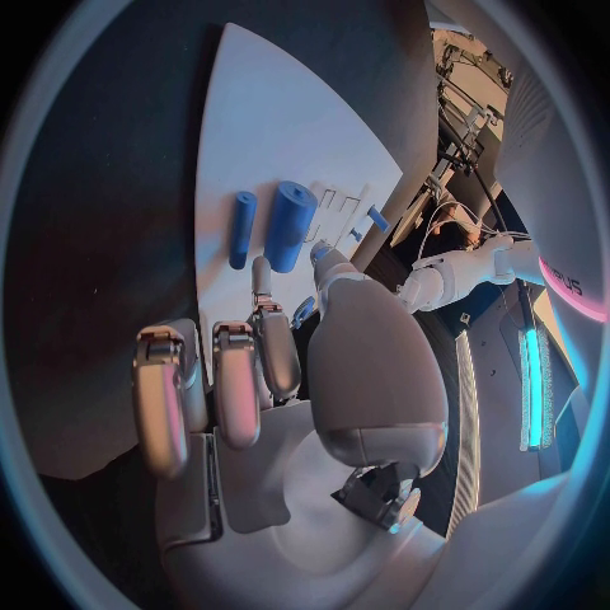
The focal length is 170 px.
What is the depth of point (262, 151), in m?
0.093
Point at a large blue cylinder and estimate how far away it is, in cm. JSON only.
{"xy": [289, 225], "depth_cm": 12.1}
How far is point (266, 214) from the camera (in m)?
0.135
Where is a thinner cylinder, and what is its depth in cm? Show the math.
Pixel: (243, 229)
Opposite edges: (236, 269), (247, 192)
Size in the image = √((247 − 236)² + (269 − 192)²) = 78 px
True size ≈ 5.0 cm
Depth = focal length × true size / size in the image = 170 × 5.0 / 78 = 10.9 cm
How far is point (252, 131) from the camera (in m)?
0.079
